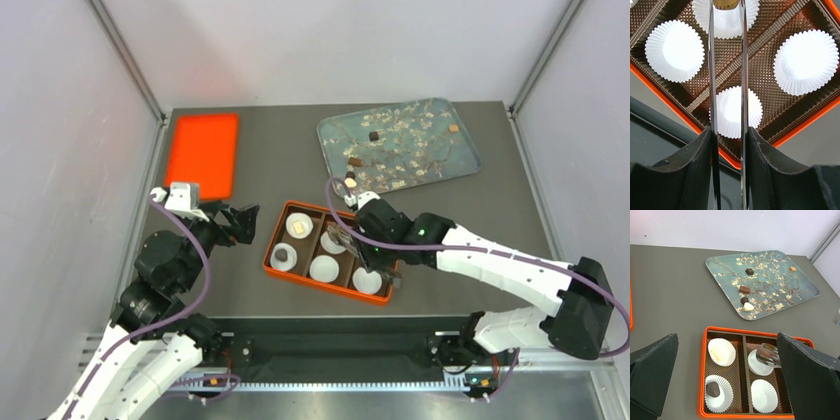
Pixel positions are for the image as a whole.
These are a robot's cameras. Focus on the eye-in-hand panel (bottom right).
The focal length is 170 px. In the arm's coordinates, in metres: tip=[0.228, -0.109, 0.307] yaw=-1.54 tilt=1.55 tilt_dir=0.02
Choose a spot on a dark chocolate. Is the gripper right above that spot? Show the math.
Dark chocolate: at (713, 389)
Spot straight below the gripper: (690, 404)
Gap right in the picture: about 0.044 m
Gap up in the picture: about 0.028 m
Picture right, in the arm's axes = (cos(yaw), sin(yaw)) = (cos(-1.54), sin(-1.54)) = (0.031, -1.000)
Picture up, in the arm's axes = (-sin(yaw), cos(yaw)) = (1.000, 0.031)
Move = gap right * picture right + gap up * picture up = 0.044 * (0.031, -1.000) + 0.028 * (1.000, 0.031) = (0.029, -0.043) m
New position = tip + move = (0.228, -0.109) + (0.029, -0.043) = (0.257, -0.152) m
Distance to move = sqrt(0.029^2 + (-0.043)^2) = 0.052 m
Lined up (within 0.02 m)? 0.052 >= 0.02, so no
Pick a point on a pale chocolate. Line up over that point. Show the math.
Pale chocolate: at (720, 352)
Spot straight below the gripper: (690, 404)
Gap right in the picture: about 0.058 m
Gap up in the picture: about 0.122 m
Picture right, in the arm's axes = (cos(yaw), sin(yaw)) = (cos(-1.54), sin(-1.54)) = (0.031, -1.000)
Picture up, in the arm's axes = (-sin(yaw), cos(yaw)) = (1.000, 0.031)
Move = gap right * picture right + gap up * picture up = 0.058 * (0.031, -1.000) + 0.122 * (1.000, 0.031) = (0.124, -0.054) m
New position = tip + move = (0.228, -0.109) + (0.124, -0.054) = (0.352, -0.163) m
Distance to move = sqrt(0.124^2 + (-0.054)^2) = 0.135 m
Already lined up (within 0.02 m)? 0.135 >= 0.02, so no
